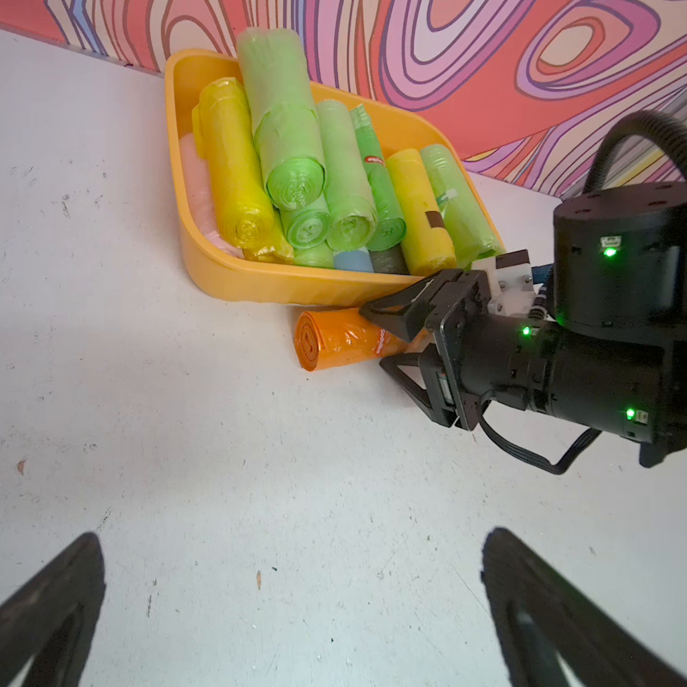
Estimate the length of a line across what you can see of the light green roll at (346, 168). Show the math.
True size ~ 14.0 cm
Edge pixels: (342, 103), (353, 250)
Apparent size = sqrt((353 - 342)**2 + (250 - 103)**2) = 147 px
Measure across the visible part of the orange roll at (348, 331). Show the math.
True size ~ 4.3 cm
Edge pixels: (345, 309), (354, 362)
Apparent size = sqrt((354 - 345)**2 + (362 - 309)**2) = 54 px
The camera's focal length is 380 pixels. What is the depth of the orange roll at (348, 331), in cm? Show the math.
Depth = focal length * true size / apparent size = 380 * 4.3 / 54 = 30.3 cm
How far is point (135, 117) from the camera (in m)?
0.40
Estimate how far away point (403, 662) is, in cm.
26.5
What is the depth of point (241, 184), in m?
0.28
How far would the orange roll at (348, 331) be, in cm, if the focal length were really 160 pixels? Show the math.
Depth = focal length * true size / apparent size = 160 * 4.3 / 54 = 12.7 cm
